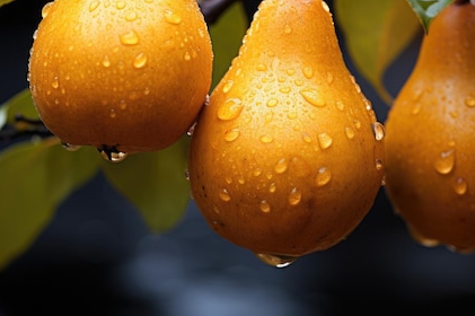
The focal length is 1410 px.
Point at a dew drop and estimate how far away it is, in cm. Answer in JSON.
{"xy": [275, 260], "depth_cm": 45.9}
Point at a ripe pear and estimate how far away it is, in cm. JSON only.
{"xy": [286, 138], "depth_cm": 42.7}
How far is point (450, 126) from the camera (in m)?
0.48
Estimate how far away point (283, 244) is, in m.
0.44
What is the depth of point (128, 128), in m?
0.43
